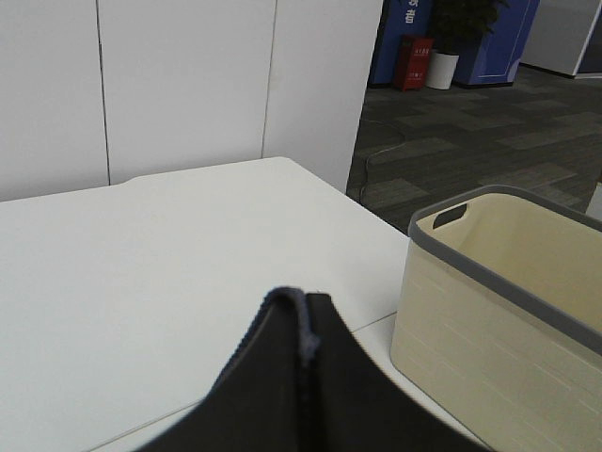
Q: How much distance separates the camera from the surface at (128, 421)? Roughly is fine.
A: That's 51 centimeters.
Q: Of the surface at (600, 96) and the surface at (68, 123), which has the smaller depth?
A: Going with the surface at (68, 123).
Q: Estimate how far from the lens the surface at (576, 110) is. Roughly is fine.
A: I'd estimate 507 centimeters.
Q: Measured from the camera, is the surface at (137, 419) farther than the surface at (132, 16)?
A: No
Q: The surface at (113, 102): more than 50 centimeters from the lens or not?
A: Yes
